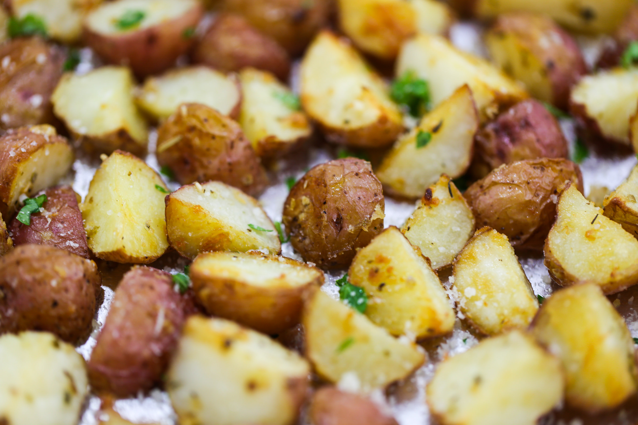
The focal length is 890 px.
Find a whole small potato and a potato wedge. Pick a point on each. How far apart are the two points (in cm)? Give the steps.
Whole small potato: at (137, 334), depth ≈ 25.3 cm
Potato wedge: at (253, 288), depth ≈ 25.8 cm
Offset in the image plane ≈ 3.5 cm
Depth offset = 25.8 - 25.3 = 0.5 cm
Straight-line distance = √(offset in the image plane² + depth offset²) = √(3.5² + 0.5²) = 3.5 cm
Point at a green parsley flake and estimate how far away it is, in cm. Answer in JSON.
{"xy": [411, 93], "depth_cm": 34.5}
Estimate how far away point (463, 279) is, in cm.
28.4
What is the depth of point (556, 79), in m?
0.350
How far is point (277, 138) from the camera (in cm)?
32.6
